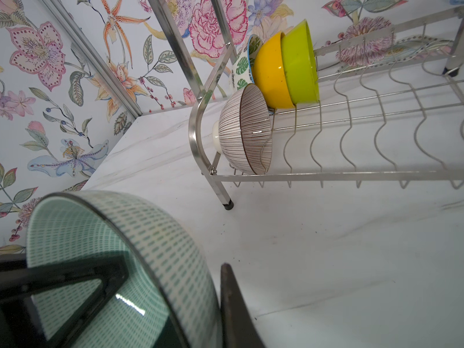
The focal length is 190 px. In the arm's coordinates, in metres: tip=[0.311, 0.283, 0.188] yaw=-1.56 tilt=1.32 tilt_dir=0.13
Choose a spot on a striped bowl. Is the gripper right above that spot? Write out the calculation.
Striped bowl: pixel (256, 144)
Where the gripper would land: (203, 276)
Offset right in the image ≈ 0.039 m
Offset up in the image ≈ 0.202 m
Image right, in the arm's axes = (cos(yaw), sin(yaw)) = (cos(-1.56), sin(-1.56)) = (0.011, -1.000)
Image up, in the arm's axes = (-sin(yaw), cos(yaw)) = (1.000, 0.011)
Move = offset right × image right + offset up × image up = 0.039 × (0.011, -1.000) + 0.202 × (1.000, 0.011) = (0.202, -0.037) m
Target = tip + move = (0.311, 0.283) + (0.202, -0.037) = (0.513, 0.246) m
Distance to move = √(0.202² + (-0.037)²) = 0.205 m
Lined up (within 0.02 m)? 0.205 ≥ 0.02, so no
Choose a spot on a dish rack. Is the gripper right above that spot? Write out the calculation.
Dish rack: pixel (389, 108)
Where the gripper would land: (203, 276)
Offset right in the image ≈ 0.245 m
Offset up in the image ≈ 0.241 m
Image right, in the arm's axes = (cos(yaw), sin(yaw)) = (cos(-1.56), sin(-1.56)) = (0.011, -1.000)
Image up, in the arm's axes = (-sin(yaw), cos(yaw)) = (1.000, 0.011)
Move = offset right × image right + offset up × image up = 0.245 × (0.011, -1.000) + 0.241 × (1.000, 0.011) = (0.244, -0.242) m
Target = tip + move = (0.311, 0.283) + (0.244, -0.242) = (0.555, 0.041) m
Distance to move = √(0.244² + (-0.242)²) = 0.344 m
Lined up (within 0.02 m)? 0.344 ≥ 0.02, so no
